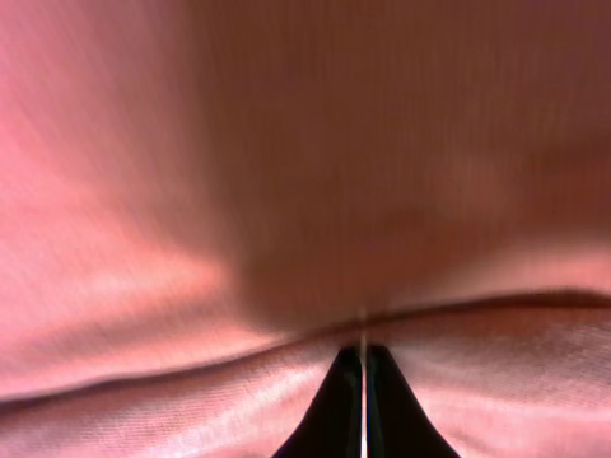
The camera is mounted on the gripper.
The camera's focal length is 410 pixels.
Prompt: How do I get my jaws over to the fabric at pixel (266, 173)? Need all three directions. Measure in inches. Answer in JSON. Count left and down and forward as positive.
Response: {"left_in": 0.7, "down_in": -1.9, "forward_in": 0.2}

